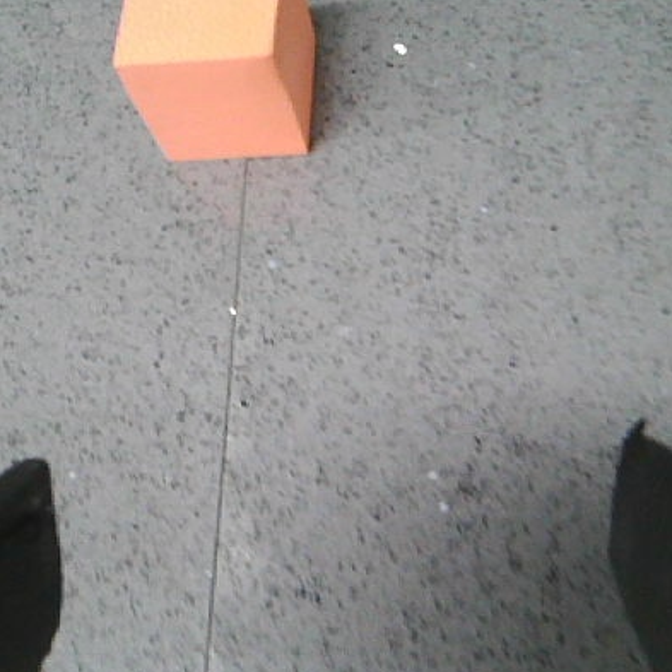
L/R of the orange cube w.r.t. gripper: left
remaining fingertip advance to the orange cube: 0.203 m
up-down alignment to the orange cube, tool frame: up 0.039 m
